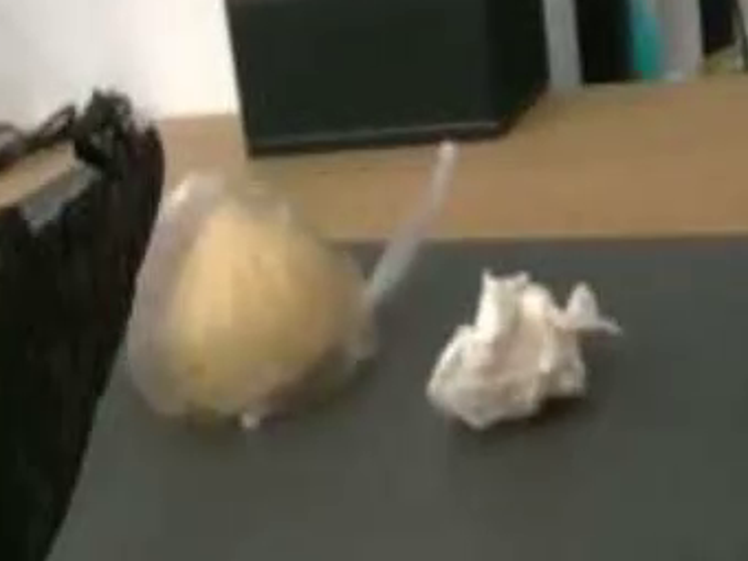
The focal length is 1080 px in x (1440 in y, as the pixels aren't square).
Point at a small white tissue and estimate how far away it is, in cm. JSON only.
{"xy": [511, 361], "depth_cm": 38.7}
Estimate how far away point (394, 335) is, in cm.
48.8
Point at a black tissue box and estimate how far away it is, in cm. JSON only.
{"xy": [408, 42], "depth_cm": 71.3}
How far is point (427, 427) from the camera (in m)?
0.420
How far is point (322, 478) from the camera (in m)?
0.401
